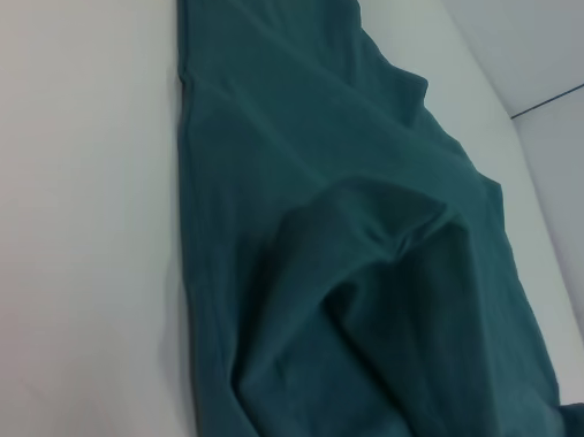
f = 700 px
Query: How far back from the lens is the spot at pixel (188, 133)?
Result: The depth is 0.280 meters.
Query: depth of the spot at pixel (159, 307)
Result: Maybe 0.231 meters.
Query: How much more remote from the camera is the spot at pixel (556, 390) than the spot at pixel (305, 5)?
Result: Roughly 0.169 meters farther from the camera.
Query: Verify: the spot at pixel (330, 151) has smaller depth from the camera than the spot at pixel (421, 311). Write 1 for yes and 0 for no.
Result: 0
Query: Say the depth of the spot at pixel (571, 250).
Result: About 1.016 meters.
Query: If you measured straight from the spot at pixel (556, 390) to the spot at pixel (571, 250) with a ruler, what would you get?
Result: Around 0.421 meters, point to point.
Query: How much distance lies between the spot at pixel (159, 307) and the spot at pixel (188, 133), point to point?
Result: My estimate is 0.080 meters.
Query: Measure the straight-line distance from the spot at pixel (421, 311) to the spot at pixel (305, 5).
Result: About 0.250 meters.
